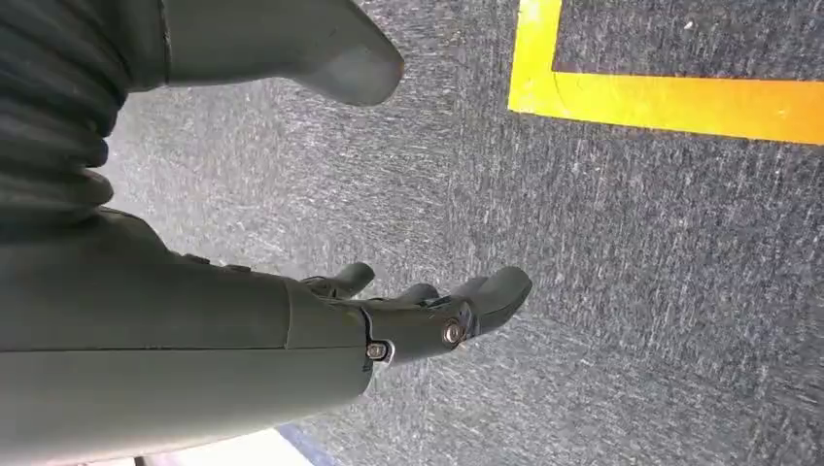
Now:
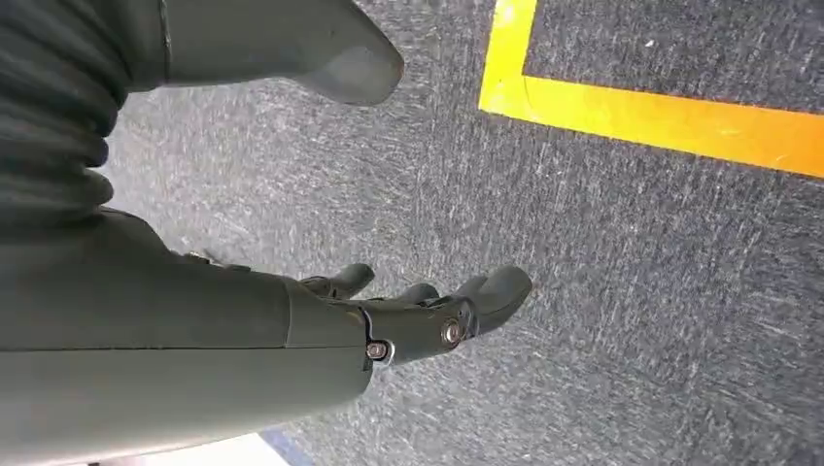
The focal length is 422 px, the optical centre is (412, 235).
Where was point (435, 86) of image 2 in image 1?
[462, 91]
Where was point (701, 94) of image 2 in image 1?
[750, 74]
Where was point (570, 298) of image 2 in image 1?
[617, 300]
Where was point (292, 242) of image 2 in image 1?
[326, 257]
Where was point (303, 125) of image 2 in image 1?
[332, 141]
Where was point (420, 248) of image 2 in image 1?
[455, 256]
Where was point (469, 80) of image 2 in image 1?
[497, 81]
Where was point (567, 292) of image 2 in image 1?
[614, 294]
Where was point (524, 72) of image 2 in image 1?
[553, 68]
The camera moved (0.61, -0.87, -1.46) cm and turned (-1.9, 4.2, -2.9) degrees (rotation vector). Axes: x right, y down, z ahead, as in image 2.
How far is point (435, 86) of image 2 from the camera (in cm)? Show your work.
In image 1: (462, 91)
Lens distortion: small
Without the rotation = (462, 91) rotated by (1.9, -4.2, 2.9) degrees = (439, 78)
Disparity in y = 78 − 86 = -8 px, too small to triangulate
Depth by eye ≈ 72.7 cm
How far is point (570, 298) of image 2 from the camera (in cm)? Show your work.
In image 1: (617, 300)
Lens distortion: small
Without the rotation = (617, 300) rotated by (1.9, -4.2, 2.9) degrees = (576, 293)
Disparity in x = 576 − 570 = 6 px, too small to triangulate
Depth by eye ≈ 69.3 cm
